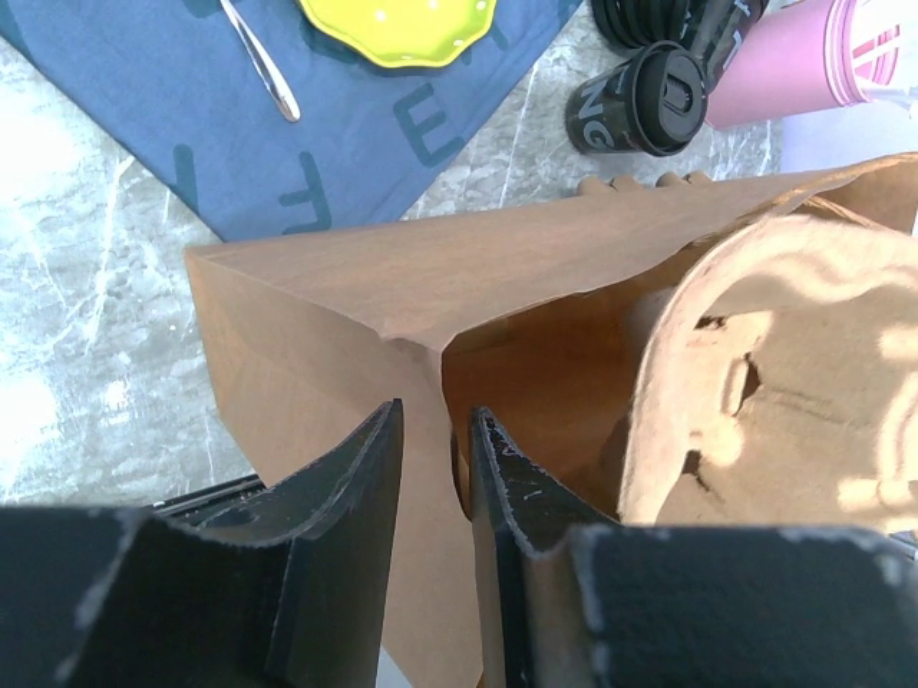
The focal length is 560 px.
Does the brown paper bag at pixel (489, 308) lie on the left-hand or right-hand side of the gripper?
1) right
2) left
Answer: 1
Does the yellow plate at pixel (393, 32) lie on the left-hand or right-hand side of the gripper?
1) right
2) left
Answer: 2
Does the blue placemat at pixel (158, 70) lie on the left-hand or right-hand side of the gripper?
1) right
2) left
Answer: 2
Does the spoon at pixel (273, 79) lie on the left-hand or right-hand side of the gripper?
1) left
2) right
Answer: 1
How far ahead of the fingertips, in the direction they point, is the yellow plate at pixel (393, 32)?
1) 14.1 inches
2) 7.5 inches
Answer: 1
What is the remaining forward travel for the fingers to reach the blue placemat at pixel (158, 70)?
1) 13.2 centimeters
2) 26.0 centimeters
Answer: 2
